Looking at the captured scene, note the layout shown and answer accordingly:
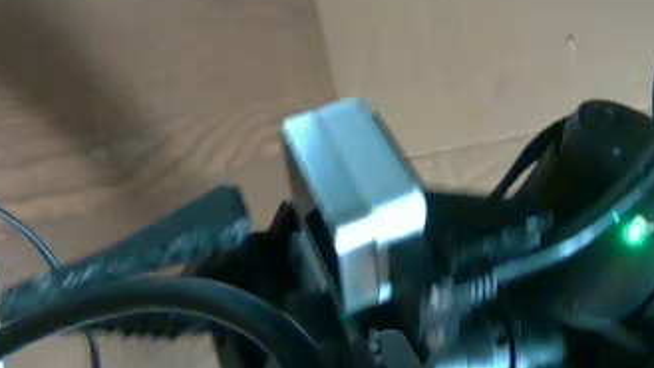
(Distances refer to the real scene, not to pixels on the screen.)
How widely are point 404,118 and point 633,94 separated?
12.77 inches

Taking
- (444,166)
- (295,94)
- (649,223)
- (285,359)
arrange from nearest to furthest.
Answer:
(285,359) → (649,223) → (295,94) → (444,166)

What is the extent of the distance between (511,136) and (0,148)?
26.81 inches

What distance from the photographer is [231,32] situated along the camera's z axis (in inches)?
30.58

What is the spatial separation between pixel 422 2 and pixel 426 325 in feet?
2.757

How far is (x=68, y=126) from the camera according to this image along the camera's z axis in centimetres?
52.4

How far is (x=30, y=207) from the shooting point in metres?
0.481

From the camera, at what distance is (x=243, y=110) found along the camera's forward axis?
0.772m

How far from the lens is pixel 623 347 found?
23.3cm

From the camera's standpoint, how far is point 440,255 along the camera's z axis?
0.149 m

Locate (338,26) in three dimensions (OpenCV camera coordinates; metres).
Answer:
(0.019, -0.248, 1.005)

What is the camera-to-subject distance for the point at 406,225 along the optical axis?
0.149m

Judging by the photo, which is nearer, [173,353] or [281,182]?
[173,353]

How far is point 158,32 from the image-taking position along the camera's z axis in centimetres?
64.9

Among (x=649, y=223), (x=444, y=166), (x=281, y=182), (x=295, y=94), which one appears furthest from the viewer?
(x=444, y=166)

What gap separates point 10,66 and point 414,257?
17.10 inches

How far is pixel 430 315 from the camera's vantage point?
163 mm

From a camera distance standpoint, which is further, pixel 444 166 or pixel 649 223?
pixel 444 166

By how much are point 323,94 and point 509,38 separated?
28.6 centimetres

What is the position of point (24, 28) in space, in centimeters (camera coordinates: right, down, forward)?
(-23.5, -12.1, 49.9)

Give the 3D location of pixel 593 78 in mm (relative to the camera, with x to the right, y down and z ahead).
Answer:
(364, -144, 863)

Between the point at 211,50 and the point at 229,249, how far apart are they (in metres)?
0.550

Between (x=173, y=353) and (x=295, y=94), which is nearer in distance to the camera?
(x=173, y=353)
